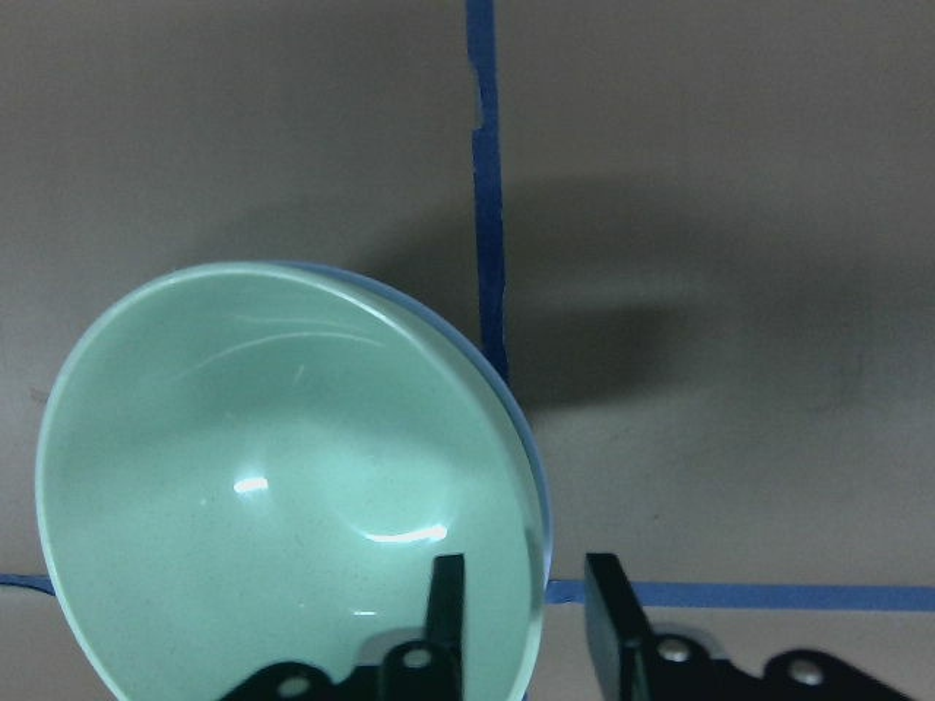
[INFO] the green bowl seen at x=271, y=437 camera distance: 24.6 centimetres
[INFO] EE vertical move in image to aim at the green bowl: up
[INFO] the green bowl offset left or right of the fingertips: 8.6 centimetres left
